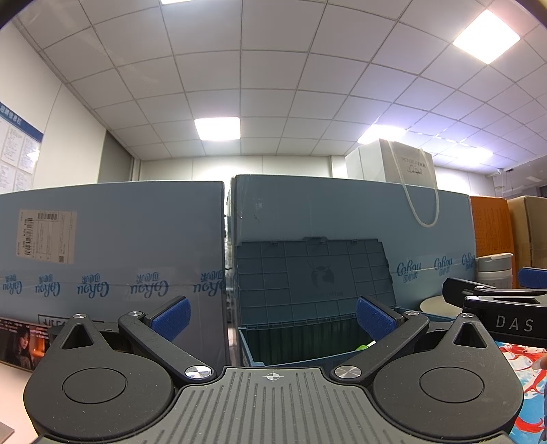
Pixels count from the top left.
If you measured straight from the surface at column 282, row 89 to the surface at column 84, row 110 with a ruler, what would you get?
2.33 m

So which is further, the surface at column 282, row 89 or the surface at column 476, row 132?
the surface at column 476, row 132

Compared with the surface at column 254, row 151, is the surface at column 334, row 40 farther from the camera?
no

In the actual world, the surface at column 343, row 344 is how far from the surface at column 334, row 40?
2.25 m

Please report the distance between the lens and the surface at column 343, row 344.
0.27 m

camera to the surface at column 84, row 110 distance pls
2.09 m

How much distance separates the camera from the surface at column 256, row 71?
2.07 m

